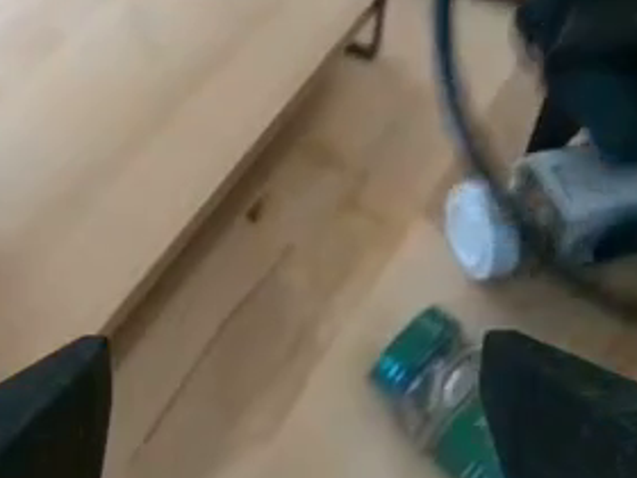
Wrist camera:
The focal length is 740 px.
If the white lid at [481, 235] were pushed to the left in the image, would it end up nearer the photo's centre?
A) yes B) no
A)
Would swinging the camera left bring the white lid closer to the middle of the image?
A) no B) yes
A)
